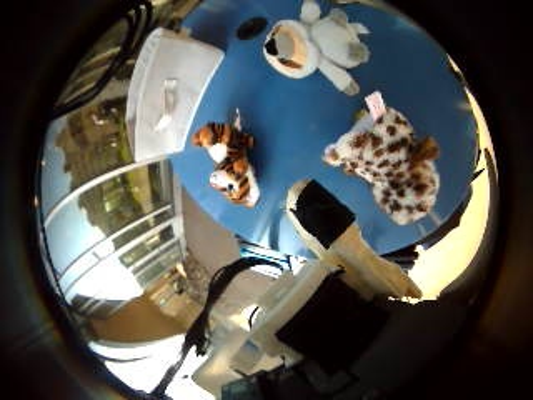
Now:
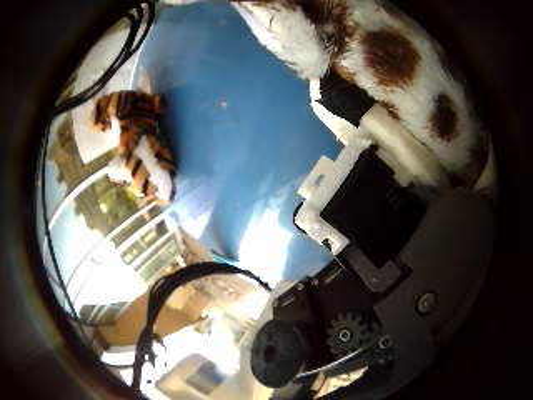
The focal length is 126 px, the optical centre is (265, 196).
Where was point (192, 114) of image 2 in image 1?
[281, 159]
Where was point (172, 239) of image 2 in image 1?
[176, 245]
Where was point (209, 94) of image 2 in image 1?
[296, 154]
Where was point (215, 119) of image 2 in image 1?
[297, 167]
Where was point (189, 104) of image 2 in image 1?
[279, 153]
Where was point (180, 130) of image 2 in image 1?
[267, 165]
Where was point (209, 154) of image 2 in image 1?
[287, 182]
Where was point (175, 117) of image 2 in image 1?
[264, 156]
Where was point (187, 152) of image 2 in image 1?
[269, 177]
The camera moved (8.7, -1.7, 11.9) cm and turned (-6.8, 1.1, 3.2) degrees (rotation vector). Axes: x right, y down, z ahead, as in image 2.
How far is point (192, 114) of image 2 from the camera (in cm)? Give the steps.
In image 1: (281, 159)
Lens distortion: too large to triangulate
Depth: about 9.3 cm
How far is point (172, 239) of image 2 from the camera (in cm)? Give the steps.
In image 1: (176, 245)
Lens distortion: too large to triangulate
Depth: about 280.8 cm
